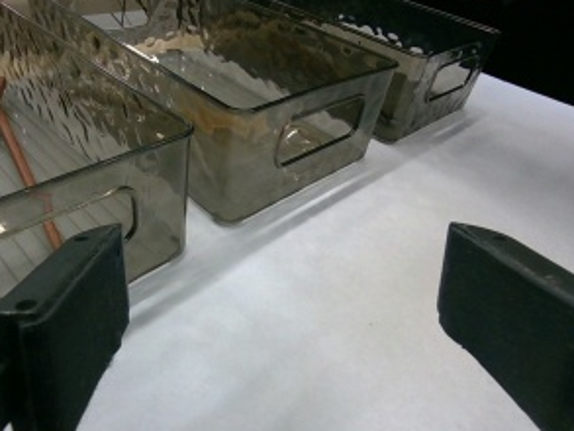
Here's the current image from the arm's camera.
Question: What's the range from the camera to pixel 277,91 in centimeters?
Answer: Maybe 38.7 cm.

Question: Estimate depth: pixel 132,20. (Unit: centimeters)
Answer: It's about 40.5 cm away.

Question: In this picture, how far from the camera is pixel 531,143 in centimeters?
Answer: Roughly 41.9 cm from the viewpoint.

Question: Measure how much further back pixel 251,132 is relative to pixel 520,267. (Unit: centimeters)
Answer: 13.9 cm.

